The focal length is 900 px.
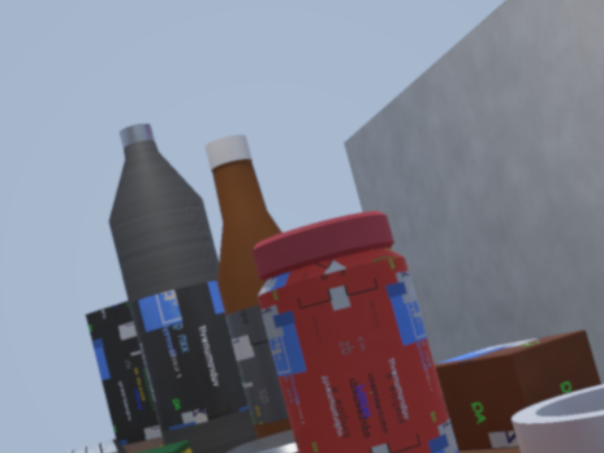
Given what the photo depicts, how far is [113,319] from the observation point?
4.391 ft

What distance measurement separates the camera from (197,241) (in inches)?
31.00

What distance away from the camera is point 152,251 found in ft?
2.54

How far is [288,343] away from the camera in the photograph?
342mm

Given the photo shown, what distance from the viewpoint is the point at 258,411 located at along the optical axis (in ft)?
1.92

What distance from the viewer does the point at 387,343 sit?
334 millimetres

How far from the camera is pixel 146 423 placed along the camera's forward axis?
4.308ft

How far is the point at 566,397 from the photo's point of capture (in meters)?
0.46

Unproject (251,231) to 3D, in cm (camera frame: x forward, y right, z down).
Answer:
(59.8, -3.3, 0.3)

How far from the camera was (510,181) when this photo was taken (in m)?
1.27
